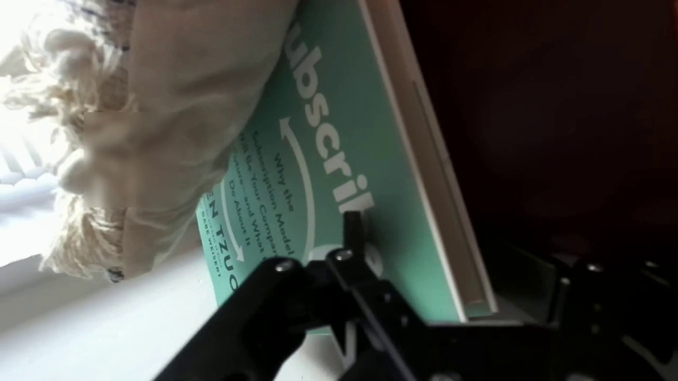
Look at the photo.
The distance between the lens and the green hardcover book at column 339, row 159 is 171 millimeters.
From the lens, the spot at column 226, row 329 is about 91 millimeters away.
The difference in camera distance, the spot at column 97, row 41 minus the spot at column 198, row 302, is -360 millimeters.
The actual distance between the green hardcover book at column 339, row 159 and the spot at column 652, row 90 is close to 109 millimeters.
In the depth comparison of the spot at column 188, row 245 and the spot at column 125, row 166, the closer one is the spot at column 125, row 166.
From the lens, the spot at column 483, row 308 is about 137 millimeters away.
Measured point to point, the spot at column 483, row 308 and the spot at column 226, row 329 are 90 millimeters apart.
